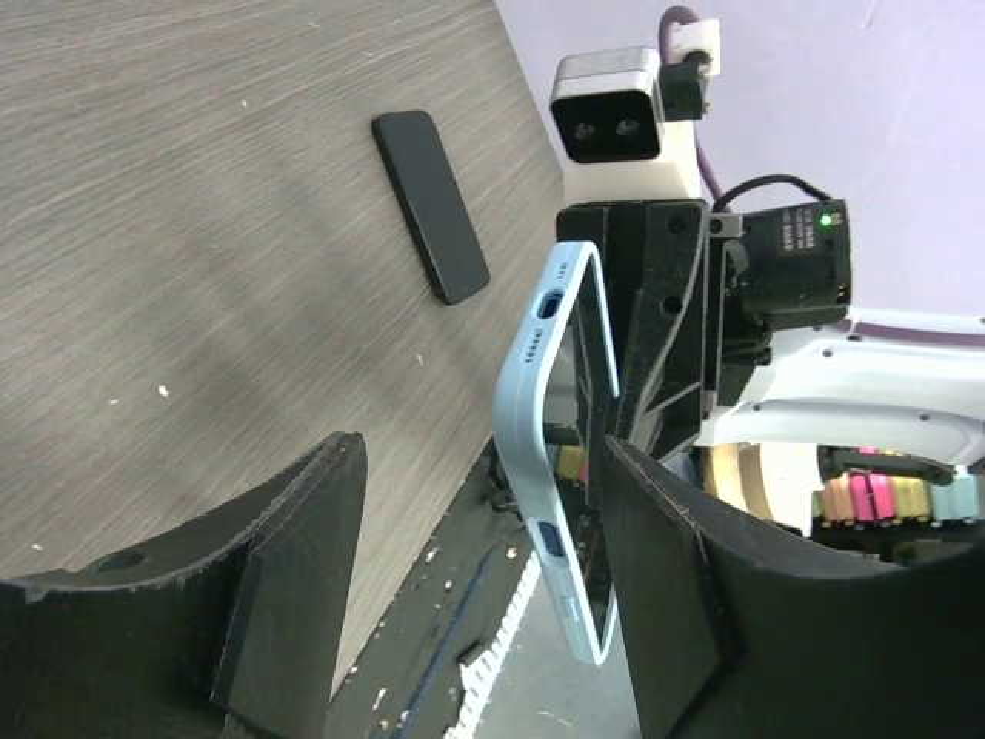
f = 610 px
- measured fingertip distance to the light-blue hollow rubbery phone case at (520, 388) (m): 0.023
